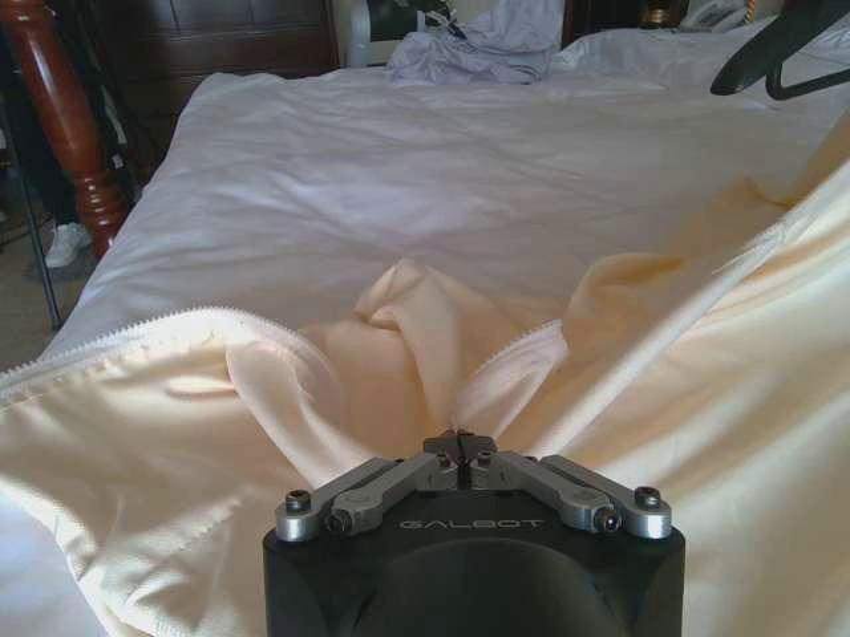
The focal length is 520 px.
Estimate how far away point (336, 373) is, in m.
0.310
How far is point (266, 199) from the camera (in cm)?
60.5
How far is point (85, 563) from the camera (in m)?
0.232
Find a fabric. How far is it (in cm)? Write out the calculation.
Pixel: (511, 40)
Edges: (401, 43), (559, 41)
Size in the image = sqrt((559 - 401)**2 + (43 - 41)**2) = 158 px
Physical size ~ 40.6 cm
Distance from the camera = focal length * physical size / size in the image = 520 * 40.6 / 158 = 133.6 cm
